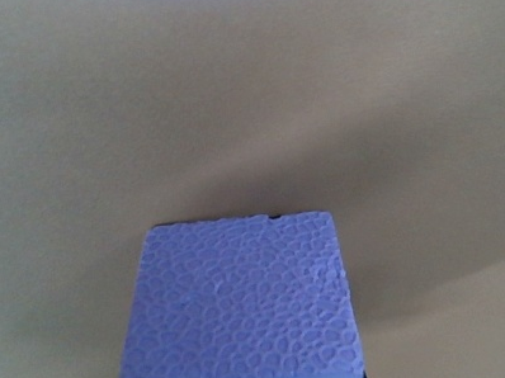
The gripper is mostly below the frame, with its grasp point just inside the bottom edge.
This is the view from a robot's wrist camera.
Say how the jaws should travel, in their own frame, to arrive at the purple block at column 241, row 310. 0.1 centimeters to the left, 3.2 centimeters up, 3.1 centimeters back
